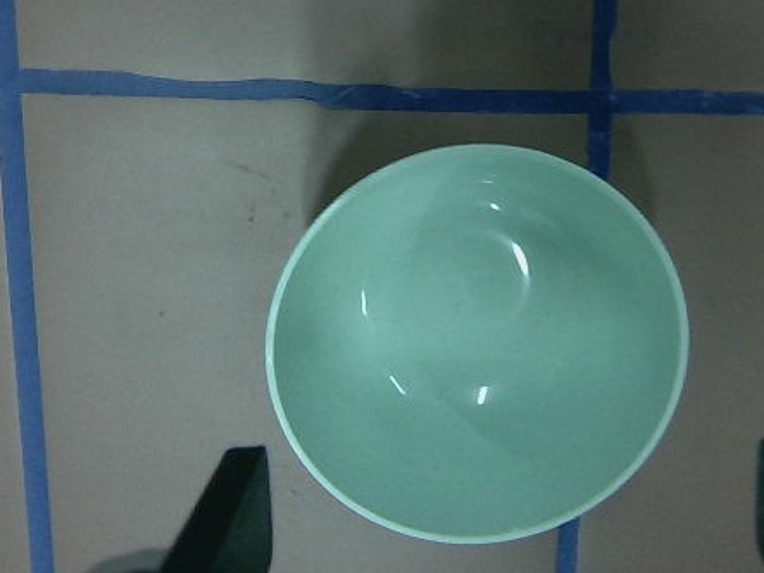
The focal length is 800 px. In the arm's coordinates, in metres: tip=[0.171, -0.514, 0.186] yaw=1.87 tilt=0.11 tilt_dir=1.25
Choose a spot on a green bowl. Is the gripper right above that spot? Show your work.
Green bowl: pixel (478, 335)
Where the gripper would land: (440, 236)
Error right in the image ≈ 0.016 m
Error up in the image ≈ -0.046 m
Image right, in the arm's axes = (cos(yaw), sin(yaw)) = (cos(1.87), sin(1.87)) = (-0.295, 0.956)
Image up, in the arm's axes = (-sin(yaw), cos(yaw)) = (-0.956, -0.295)
Move = error right * image right + error up * image up = 0.016 * (-0.295, 0.956) + (-0.046) * (-0.956, -0.295) = (0.039, 0.029) m
Goal = tip + move = (0.171, -0.514) + (0.039, 0.029) = (0.210, -0.485) m
Distance to move = sqrt(0.039^2 + 0.029^2) = 0.049 m
Lined up (within 0.02 m)? 0.049 >= 0.02, so no
